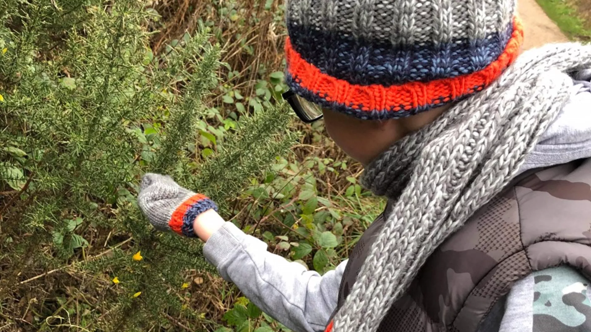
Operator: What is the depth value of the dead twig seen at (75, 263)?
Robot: ~4.4 feet
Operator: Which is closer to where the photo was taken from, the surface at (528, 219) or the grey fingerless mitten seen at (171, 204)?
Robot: the surface at (528, 219)
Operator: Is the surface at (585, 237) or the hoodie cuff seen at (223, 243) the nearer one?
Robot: the surface at (585, 237)
